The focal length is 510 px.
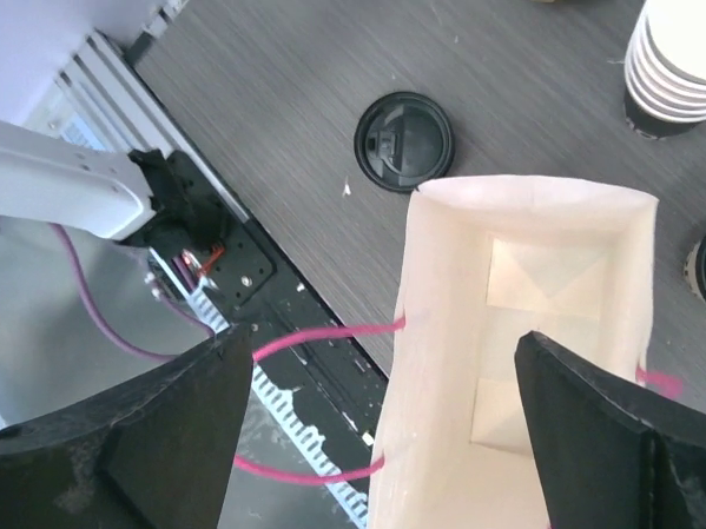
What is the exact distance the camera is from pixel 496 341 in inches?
19.33

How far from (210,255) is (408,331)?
0.399 metres

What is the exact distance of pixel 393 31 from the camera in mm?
542

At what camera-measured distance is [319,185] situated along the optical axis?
0.568 m

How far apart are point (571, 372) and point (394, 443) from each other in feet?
0.567

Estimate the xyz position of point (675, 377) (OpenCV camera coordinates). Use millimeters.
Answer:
(290, 102, 431)

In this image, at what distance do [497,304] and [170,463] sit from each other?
0.434 meters

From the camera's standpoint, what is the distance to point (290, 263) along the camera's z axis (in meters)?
0.582

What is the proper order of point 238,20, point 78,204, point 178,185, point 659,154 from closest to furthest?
point 78,204
point 659,154
point 178,185
point 238,20

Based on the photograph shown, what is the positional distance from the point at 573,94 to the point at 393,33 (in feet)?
0.651

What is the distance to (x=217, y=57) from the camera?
623 mm

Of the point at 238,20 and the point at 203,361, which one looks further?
the point at 238,20

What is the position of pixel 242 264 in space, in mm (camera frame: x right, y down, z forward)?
(-124, 0, 588)

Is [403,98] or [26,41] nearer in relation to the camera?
[403,98]

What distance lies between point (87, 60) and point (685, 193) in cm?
72.1

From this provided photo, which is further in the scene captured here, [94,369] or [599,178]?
[94,369]

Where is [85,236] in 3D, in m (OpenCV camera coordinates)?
(-0.346, -0.036, 0.690)

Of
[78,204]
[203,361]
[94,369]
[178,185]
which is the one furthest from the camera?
[94,369]

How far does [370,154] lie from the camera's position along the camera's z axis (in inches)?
19.46

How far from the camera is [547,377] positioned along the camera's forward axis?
0.381ft

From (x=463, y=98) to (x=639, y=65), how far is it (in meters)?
0.209

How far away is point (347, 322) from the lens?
0.550 m

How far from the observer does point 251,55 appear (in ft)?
1.986
